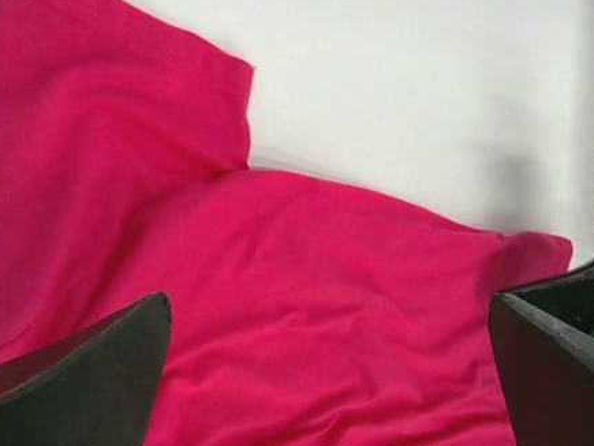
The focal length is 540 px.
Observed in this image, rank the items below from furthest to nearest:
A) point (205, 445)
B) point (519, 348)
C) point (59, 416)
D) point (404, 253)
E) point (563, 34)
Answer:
1. point (563, 34)
2. point (404, 253)
3. point (205, 445)
4. point (519, 348)
5. point (59, 416)

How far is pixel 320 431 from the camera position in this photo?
0.359 meters

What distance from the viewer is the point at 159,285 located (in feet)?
0.983

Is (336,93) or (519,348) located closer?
(519,348)

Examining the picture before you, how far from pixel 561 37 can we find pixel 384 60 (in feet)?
0.880

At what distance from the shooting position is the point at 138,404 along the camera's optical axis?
125 mm

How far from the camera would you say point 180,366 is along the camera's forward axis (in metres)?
0.307

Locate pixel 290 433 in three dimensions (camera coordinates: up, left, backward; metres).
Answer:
(-0.139, 0.004, -0.349)

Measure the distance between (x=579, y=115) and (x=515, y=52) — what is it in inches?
5.27

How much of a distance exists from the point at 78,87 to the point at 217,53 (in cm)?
8.3

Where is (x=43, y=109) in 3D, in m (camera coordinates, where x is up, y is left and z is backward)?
(0.055, 0.124, -0.272)

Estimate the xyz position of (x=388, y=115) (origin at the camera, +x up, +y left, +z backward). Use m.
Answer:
(0.082, -0.070, -0.409)

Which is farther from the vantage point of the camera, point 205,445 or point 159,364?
point 205,445

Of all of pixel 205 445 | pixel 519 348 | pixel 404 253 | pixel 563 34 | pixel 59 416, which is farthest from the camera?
pixel 563 34

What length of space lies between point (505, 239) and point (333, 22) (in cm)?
25.7

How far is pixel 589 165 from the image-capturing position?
1.940 feet

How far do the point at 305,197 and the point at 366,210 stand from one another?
5.7 cm

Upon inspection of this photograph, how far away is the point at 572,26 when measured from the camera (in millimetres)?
564

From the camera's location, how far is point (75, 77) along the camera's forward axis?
280mm

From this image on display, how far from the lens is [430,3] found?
1.425ft

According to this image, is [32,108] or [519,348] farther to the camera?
[32,108]

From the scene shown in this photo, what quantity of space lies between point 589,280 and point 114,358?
0.399 metres

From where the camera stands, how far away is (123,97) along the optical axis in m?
0.293
